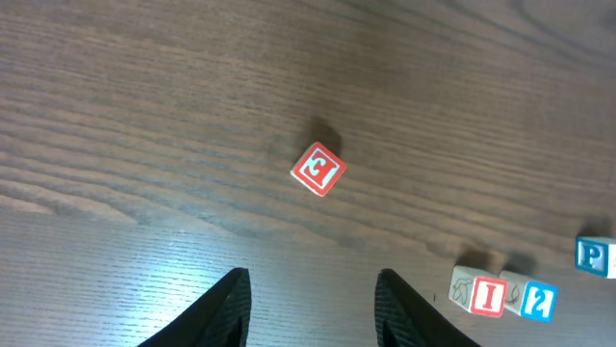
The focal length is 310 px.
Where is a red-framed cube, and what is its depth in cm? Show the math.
Location: (320, 168)
Edges: (305, 185), (332, 153)
Apparent size = √((332 - 305)² + (185 - 153)²) = 42 px
Physical size ≈ 3.0 cm
Distance = focal length · physical size / apparent size = 310 · 3.0 / 42 = 22.1 cm
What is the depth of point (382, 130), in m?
0.268
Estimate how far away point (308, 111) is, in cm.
25.9
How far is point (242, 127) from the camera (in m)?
0.252
